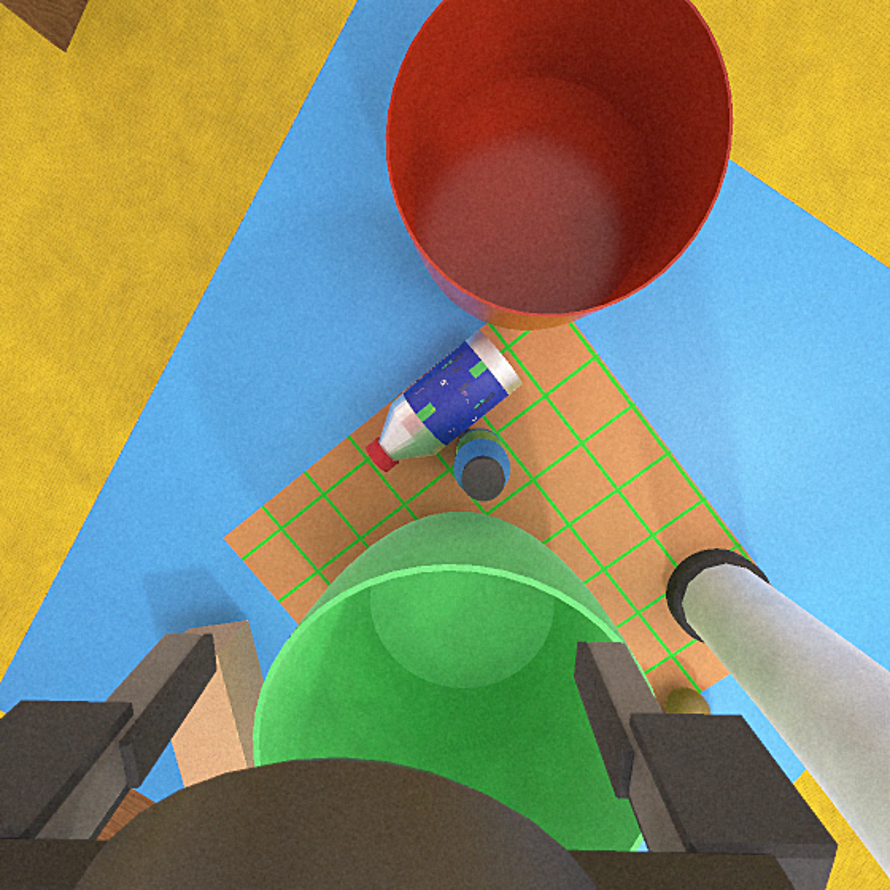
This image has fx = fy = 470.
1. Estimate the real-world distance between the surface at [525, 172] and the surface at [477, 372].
Approximately 18.6 cm
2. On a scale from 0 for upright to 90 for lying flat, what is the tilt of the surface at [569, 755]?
Approximately 7°
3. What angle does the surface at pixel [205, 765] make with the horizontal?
Approximately 0°
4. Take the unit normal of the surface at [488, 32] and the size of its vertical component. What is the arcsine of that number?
Approximately 1°
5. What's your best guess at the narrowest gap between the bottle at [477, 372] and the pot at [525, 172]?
Approximately 1.0 cm
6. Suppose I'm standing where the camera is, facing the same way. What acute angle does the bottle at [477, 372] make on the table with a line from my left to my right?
Approximately 40°
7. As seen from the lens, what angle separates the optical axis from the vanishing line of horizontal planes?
Approximately 81°
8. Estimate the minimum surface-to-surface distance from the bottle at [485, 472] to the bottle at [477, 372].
Approximately 0.4 cm
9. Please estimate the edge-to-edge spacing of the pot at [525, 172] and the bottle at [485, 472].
Approximately 9.2 cm
